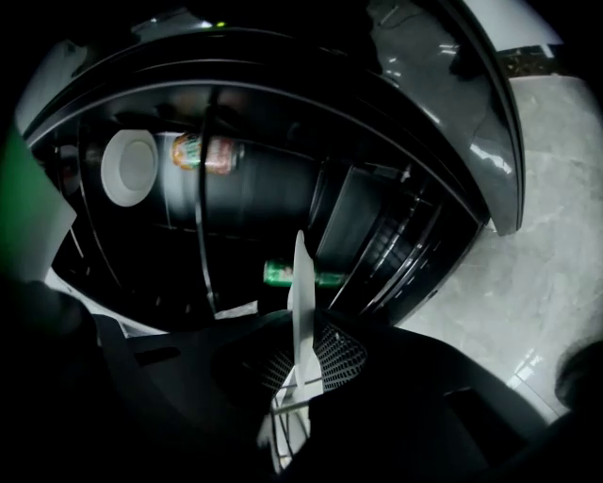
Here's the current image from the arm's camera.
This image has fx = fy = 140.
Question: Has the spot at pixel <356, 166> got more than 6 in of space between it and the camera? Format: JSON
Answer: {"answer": true}

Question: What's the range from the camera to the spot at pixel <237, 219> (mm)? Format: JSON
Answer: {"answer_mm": 367}

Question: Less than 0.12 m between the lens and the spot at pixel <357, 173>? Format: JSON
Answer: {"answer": false}

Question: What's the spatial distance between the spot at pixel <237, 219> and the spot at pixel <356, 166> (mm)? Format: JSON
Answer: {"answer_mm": 320}

